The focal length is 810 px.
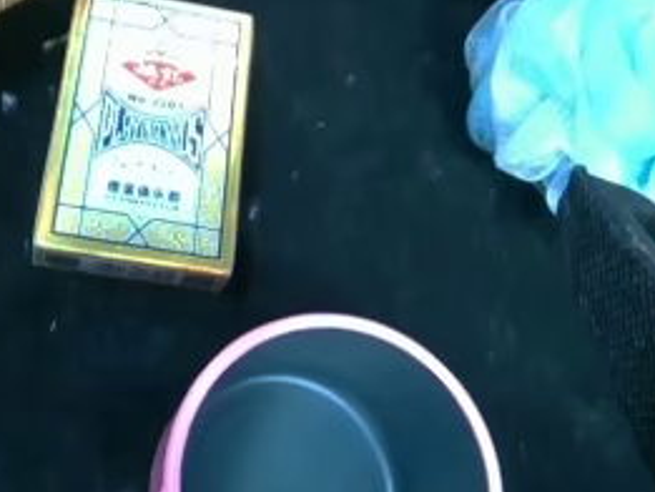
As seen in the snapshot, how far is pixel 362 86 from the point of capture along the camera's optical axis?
12.10 inches

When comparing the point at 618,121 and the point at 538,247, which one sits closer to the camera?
the point at 618,121

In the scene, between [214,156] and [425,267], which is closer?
[214,156]

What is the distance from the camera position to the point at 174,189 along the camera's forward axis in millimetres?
247

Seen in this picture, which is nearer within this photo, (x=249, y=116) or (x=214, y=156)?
(x=214, y=156)

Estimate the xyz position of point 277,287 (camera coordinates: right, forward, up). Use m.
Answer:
(-0.017, 0.269, -0.014)

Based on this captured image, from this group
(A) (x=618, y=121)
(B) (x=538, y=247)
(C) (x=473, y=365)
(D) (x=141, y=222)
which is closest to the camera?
(D) (x=141, y=222)

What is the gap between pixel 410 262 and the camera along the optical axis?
0.290 meters

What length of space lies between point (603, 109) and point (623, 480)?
0.124m

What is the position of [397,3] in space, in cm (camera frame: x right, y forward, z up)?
(2.6, 32.6, 9.5)

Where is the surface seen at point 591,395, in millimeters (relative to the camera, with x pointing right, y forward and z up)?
(88, 297, -51)

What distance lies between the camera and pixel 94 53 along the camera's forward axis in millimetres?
253

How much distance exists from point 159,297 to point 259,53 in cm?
10.1

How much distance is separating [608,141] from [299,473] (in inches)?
5.47

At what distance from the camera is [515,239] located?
0.308 meters

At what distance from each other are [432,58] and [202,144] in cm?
11.1

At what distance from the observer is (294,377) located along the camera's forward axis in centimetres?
25.7

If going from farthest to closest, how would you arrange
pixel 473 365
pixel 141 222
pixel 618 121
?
pixel 473 365 > pixel 618 121 > pixel 141 222

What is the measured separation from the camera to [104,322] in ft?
0.804

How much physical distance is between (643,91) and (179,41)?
0.143 meters

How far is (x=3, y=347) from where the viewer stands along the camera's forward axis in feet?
0.758

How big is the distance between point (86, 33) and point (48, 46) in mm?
23

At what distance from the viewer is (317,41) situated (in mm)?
307
